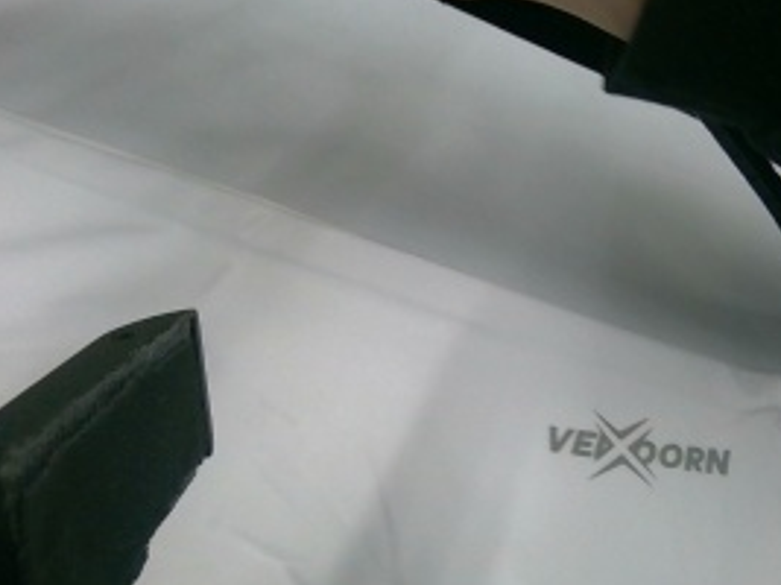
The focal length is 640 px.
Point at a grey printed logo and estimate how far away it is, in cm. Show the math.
Position in the image: (624, 448)
Endpoints: (637, 474), (643, 421)
Apparent size = sqrt((643 - 637)^2 + (474 - 421)^2) = 53 px
Physical size ≈ 1.9 cm
Distance = focal length * physical size / apparent size = 640 * 1.9 / 53 = 22.9 cm
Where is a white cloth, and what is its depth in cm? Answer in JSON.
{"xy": [399, 510], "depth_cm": 17.6}
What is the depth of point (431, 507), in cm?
18.0
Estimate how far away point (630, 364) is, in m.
0.237
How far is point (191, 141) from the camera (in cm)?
24.2
